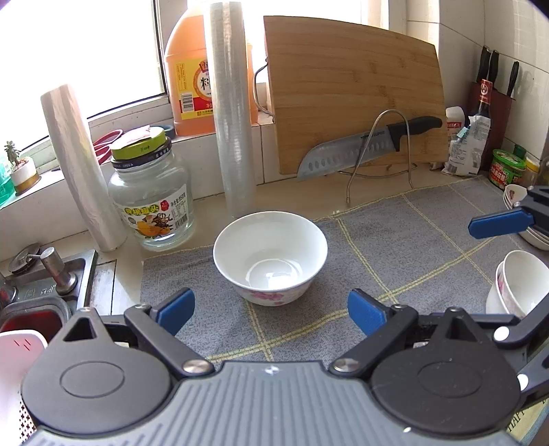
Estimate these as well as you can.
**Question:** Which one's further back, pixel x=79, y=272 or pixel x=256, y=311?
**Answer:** Pixel x=79, y=272

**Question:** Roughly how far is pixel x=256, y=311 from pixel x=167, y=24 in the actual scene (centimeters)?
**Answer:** 49.0 cm

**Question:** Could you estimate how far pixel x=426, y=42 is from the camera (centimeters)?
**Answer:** 33.5 cm

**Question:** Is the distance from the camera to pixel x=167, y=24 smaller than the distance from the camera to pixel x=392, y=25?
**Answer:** Yes

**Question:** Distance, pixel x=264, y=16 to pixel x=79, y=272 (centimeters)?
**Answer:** 46.6 cm

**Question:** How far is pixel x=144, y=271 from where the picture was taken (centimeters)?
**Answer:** 29.9 cm

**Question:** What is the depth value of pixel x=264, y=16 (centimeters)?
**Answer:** 28.1 cm

